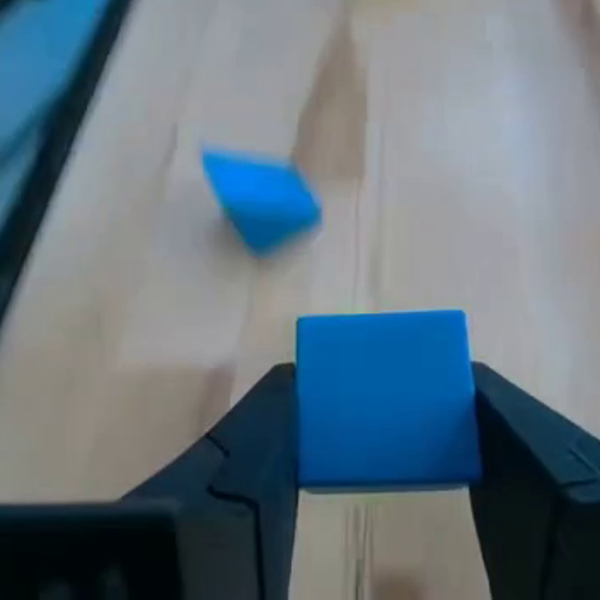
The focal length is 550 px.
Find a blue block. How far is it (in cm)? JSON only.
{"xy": [386, 380], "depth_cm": 9.3}
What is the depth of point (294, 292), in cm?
18.2
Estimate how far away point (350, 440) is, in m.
0.090
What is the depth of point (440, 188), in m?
0.192
